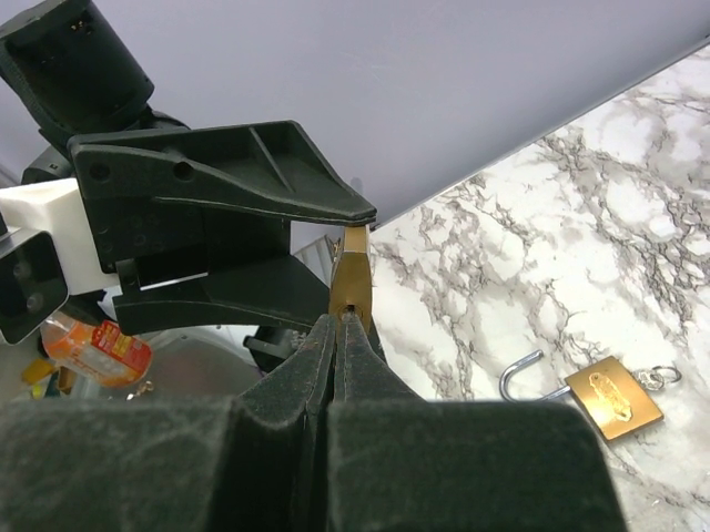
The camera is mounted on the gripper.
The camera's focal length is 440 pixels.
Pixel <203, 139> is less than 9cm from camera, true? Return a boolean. false
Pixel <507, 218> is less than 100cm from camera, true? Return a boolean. true
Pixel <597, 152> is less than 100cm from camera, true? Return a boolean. true
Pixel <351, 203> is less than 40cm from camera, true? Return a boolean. true
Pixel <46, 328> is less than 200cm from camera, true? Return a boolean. true
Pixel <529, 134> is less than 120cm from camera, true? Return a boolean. true
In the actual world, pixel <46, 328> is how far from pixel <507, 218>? approximately 71.2cm
